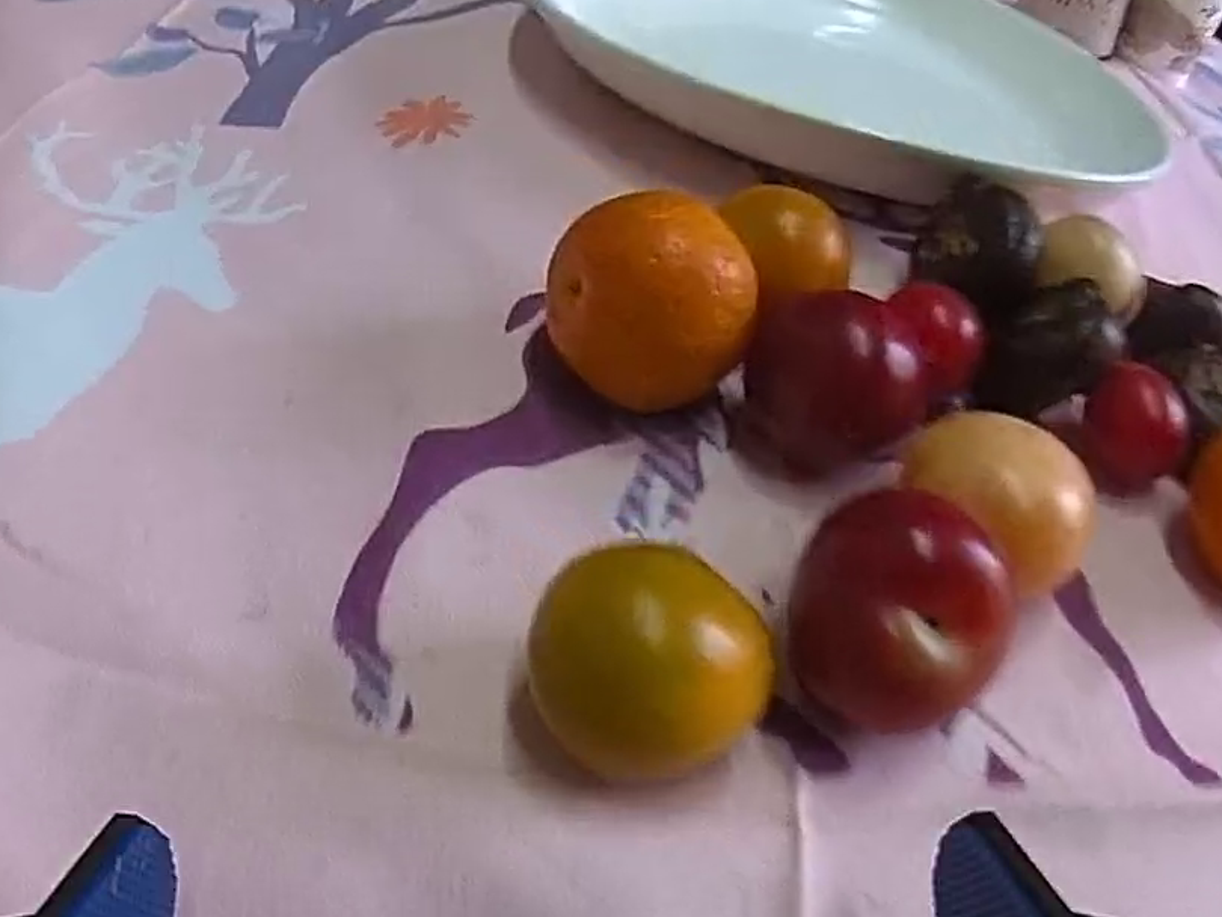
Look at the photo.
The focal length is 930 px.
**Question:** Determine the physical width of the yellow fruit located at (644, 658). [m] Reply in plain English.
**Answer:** Width-wise, the yellow fruit located at (644, 658) comes in at 0.036 metres.

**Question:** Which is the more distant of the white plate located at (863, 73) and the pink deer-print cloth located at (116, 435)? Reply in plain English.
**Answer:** Checking the white plate located at (863, 73) against the pink deer-print cloth located at (116, 435), the farther from the camera turns out to be the white plate.

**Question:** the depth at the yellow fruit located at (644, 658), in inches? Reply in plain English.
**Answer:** The yellow fruit located at (644, 658) has a depth from the camera of 5.1 inches.

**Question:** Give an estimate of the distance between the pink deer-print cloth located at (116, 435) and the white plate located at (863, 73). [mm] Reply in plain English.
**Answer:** The estimated distance from the white plate located at (863, 73) to the pink deer-print cloth located at (116, 435) is 319 millimetres.

